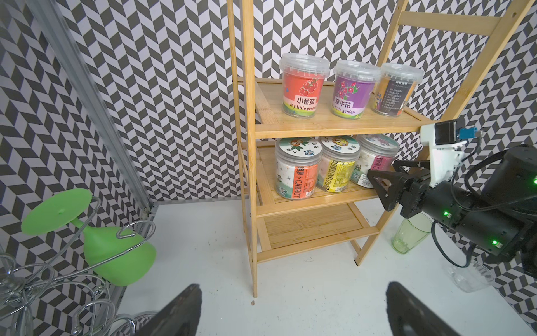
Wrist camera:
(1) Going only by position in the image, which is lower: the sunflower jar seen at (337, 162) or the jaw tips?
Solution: the jaw tips
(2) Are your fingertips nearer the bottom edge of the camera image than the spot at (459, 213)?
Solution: yes
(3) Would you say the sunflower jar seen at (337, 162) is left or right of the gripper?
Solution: right
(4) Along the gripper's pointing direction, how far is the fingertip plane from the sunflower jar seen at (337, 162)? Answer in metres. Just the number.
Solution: 0.249
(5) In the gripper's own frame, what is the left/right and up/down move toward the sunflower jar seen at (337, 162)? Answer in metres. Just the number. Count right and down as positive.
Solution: [0.092, 0.036]
